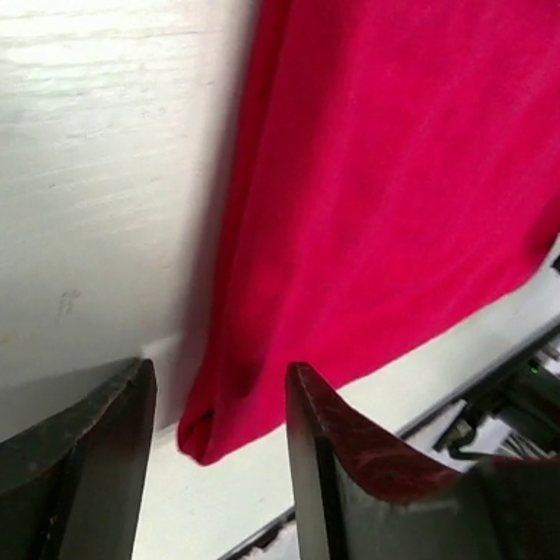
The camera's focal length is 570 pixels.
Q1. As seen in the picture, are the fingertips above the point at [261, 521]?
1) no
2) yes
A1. 2) yes

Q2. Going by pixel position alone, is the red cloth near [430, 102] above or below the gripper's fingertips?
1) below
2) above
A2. 2) above

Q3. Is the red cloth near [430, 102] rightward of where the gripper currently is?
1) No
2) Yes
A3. 2) Yes

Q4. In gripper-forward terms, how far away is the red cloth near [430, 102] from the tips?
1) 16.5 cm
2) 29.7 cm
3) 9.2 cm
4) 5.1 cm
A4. 4) 5.1 cm

